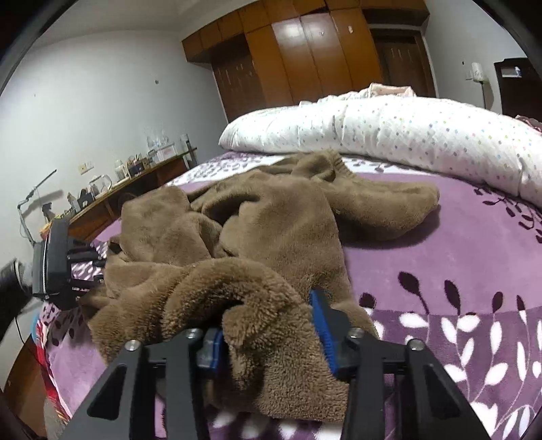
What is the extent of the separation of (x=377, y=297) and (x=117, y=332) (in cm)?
18.3

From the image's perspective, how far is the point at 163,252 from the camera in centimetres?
20.4

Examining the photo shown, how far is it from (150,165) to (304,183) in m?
2.307

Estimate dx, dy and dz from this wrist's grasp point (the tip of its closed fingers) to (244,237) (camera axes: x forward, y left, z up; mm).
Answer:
(37, 25, 38)

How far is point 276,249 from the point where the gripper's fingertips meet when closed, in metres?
0.035

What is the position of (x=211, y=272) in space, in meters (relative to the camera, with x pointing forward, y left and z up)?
(0.092, 0.029, -0.015)

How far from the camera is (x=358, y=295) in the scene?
0.519ft

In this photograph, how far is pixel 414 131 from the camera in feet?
0.958

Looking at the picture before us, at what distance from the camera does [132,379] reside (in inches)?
1.76

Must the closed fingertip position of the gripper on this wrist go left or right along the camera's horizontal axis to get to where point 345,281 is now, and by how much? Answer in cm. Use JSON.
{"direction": "right", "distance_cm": 4.8}

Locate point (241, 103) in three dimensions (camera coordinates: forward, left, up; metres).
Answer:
(2.925, 0.545, 2.261)

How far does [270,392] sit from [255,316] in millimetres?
35

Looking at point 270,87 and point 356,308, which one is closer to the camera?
point 356,308

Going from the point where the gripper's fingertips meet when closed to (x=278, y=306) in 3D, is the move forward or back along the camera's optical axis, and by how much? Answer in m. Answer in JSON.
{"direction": "back", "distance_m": 0.043}

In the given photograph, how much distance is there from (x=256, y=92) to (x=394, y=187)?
3.370 m

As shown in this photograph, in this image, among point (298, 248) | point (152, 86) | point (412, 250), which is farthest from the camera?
point (152, 86)

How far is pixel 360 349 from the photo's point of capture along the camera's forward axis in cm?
6.5

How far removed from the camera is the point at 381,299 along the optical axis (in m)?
0.148

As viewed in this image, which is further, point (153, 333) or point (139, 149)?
point (139, 149)

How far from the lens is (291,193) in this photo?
17.6cm

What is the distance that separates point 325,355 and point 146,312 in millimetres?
86

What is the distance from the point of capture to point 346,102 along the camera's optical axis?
17.20 inches

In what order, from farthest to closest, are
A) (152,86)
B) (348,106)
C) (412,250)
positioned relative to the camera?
(152,86) > (348,106) > (412,250)

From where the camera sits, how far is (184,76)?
217.3 centimetres

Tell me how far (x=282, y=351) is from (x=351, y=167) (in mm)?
425

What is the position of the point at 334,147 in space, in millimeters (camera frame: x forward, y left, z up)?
(488, -155, 237)

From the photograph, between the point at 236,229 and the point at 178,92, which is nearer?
the point at 236,229
